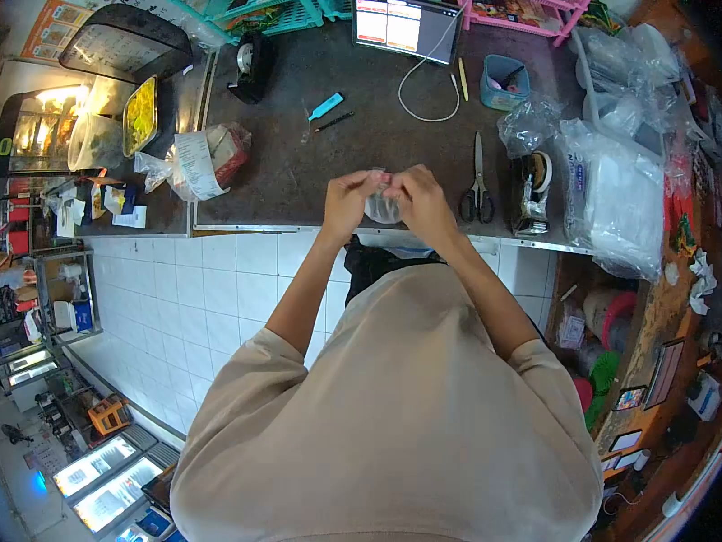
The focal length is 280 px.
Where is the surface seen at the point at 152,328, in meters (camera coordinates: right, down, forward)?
(-1.704, 0.485, 1.790)

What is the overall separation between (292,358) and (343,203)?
226 mm

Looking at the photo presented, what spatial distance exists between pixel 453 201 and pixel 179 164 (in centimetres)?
61.9

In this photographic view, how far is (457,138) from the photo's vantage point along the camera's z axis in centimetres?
52.9

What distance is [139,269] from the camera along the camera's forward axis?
171.3 centimetres

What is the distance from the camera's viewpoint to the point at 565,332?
1071mm

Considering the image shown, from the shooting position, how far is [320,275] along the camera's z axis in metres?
0.386

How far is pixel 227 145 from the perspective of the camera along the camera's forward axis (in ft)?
1.847

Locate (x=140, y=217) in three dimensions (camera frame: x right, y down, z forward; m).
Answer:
(-0.739, -0.181, 0.711)

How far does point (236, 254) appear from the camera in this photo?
1526 mm

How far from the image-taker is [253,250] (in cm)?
150.9

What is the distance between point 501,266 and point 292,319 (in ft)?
3.992

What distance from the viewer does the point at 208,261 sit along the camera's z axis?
1.591 metres

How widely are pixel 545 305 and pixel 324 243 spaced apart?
4.574 feet

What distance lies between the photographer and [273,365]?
0.341 m

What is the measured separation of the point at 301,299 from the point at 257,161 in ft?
1.415

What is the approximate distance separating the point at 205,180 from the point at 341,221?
393 mm

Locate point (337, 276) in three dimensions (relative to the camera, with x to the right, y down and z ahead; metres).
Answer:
(-0.114, 0.025, 1.349)
